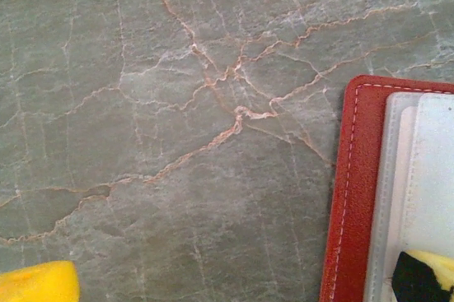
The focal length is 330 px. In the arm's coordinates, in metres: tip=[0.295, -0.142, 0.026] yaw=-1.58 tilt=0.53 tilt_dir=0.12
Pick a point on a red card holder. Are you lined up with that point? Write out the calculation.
Red card holder: pixel (367, 92)
Going straight down, the gripper lands at: (239, 254)
Offset right in the image ~ 0.044 m
Offset up in the image ~ 0.053 m
Image right, in the arm's axes = (cos(yaw), sin(yaw)) = (cos(-1.58), sin(-1.58)) = (-0.009, -1.000)
Image up, in the arm's axes = (-sin(yaw), cos(yaw)) = (1.000, -0.009)
Move = offset right * image right + offset up * image up = 0.044 * (-0.009, -1.000) + 0.053 * (1.000, -0.009) = (0.053, -0.044) m
Goal = tip + move = (0.295, -0.142) + (0.053, -0.044) = (0.348, -0.186) m
Distance to move = sqrt(0.053**2 + (-0.044)**2) = 0.069 m
Lined up (within 0.02 m)? 0.069 >= 0.02, so no
